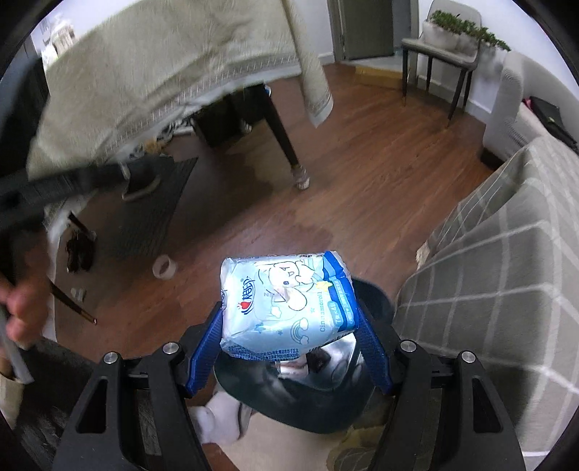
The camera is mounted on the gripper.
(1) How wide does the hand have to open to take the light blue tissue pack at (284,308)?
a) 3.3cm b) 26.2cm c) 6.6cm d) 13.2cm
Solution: c)
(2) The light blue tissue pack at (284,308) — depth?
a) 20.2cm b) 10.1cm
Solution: b)
